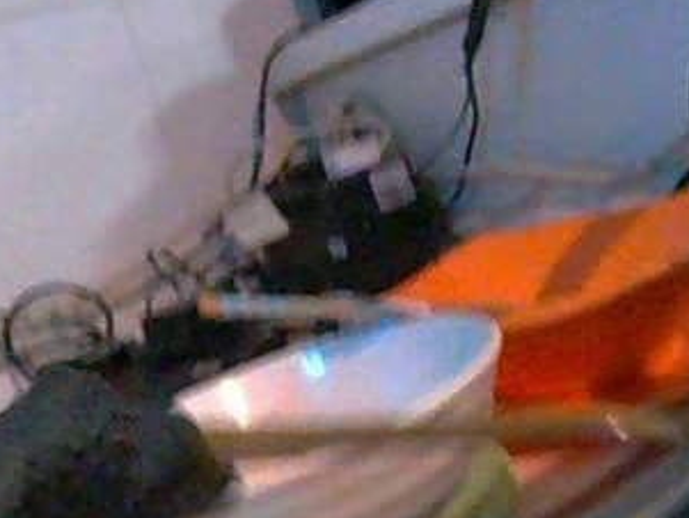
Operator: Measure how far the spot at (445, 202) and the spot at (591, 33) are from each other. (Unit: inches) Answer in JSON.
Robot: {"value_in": 9.1}
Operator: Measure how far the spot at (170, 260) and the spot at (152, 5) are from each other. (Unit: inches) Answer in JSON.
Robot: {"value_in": 9.8}
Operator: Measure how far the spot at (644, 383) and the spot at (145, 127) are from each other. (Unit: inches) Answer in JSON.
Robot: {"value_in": 25.4}
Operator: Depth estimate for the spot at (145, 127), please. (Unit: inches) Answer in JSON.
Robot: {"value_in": 36.4}
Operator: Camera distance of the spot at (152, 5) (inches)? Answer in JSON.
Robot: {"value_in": 36.5}
